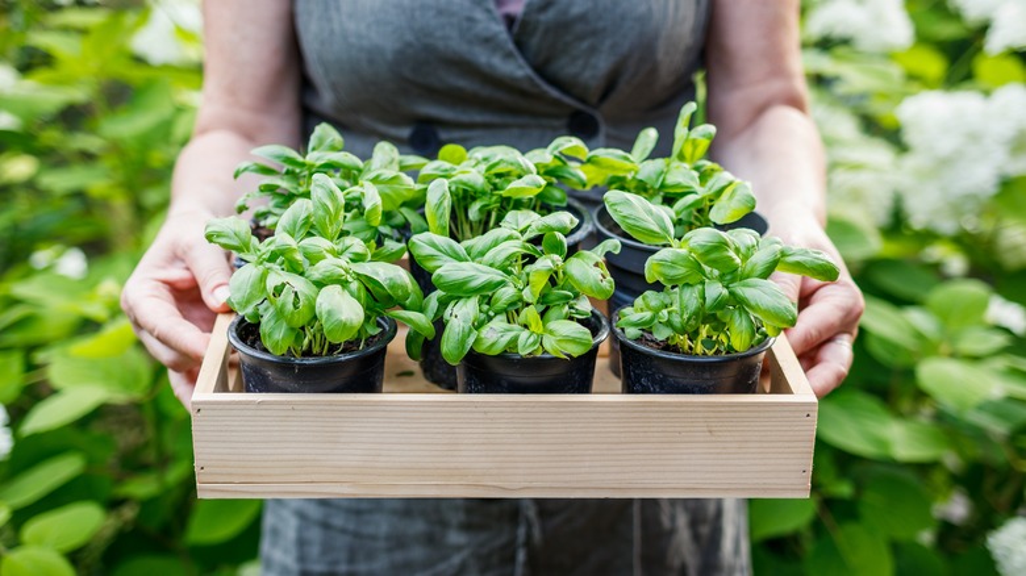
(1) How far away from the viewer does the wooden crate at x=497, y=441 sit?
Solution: Estimated at 85.8cm.
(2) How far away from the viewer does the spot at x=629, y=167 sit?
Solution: Estimated at 95.2cm.
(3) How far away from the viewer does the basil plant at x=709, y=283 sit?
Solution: Estimated at 84.8cm.
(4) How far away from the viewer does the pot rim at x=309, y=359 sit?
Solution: Estimated at 85.6cm.
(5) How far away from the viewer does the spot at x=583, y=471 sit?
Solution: Estimated at 87.0cm.
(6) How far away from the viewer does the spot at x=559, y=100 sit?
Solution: Estimated at 110.8cm.
